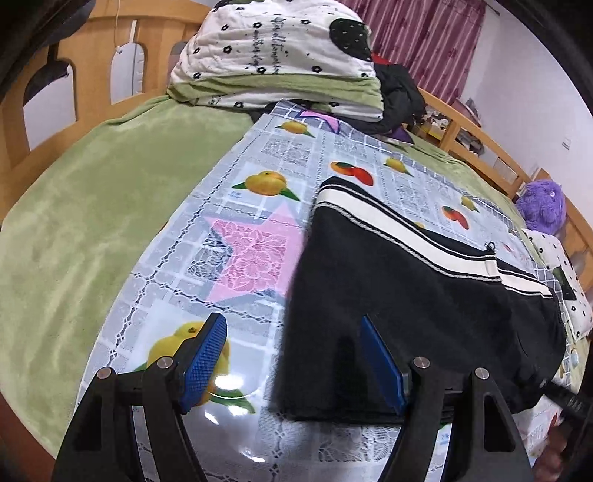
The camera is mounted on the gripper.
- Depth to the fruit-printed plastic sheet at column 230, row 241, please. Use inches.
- 8.3 inches
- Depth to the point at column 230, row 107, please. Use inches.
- 19.9 inches
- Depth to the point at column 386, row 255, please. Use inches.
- 8.4 inches
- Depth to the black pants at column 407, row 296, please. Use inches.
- 7.6 inches
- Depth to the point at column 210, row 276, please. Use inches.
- 7.1 inches
